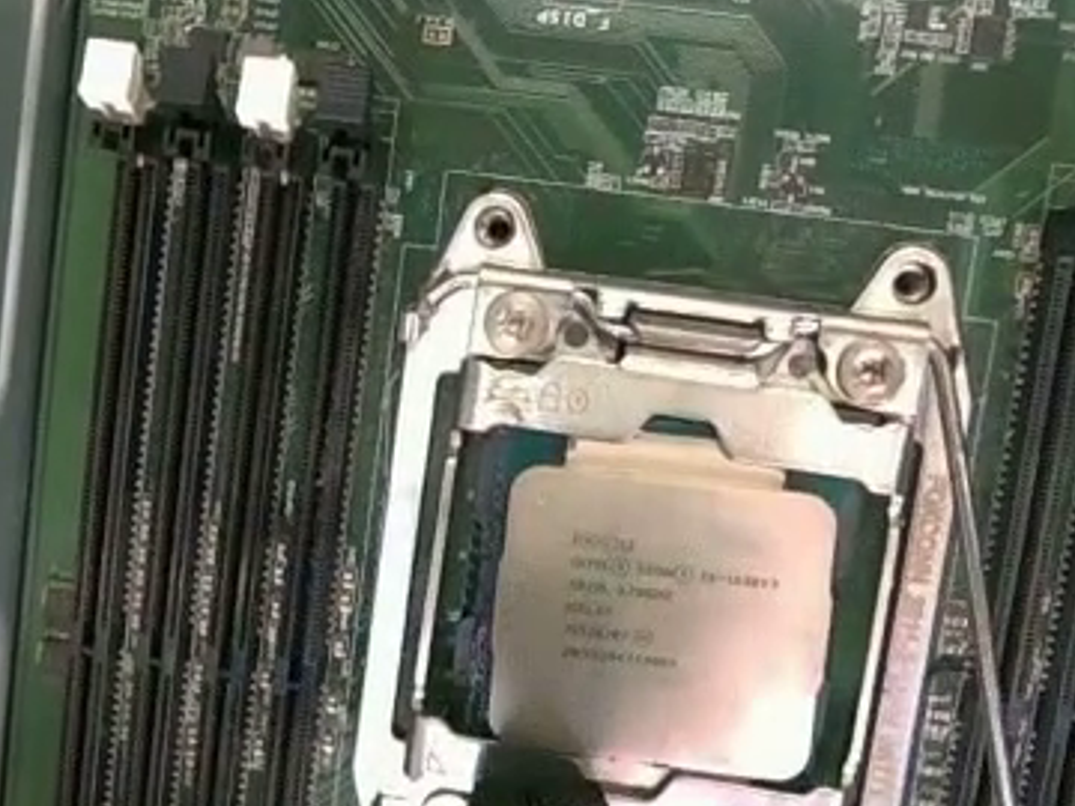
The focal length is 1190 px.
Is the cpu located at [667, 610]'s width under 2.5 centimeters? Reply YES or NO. NO
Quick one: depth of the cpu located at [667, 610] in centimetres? 15.8 centimeters.
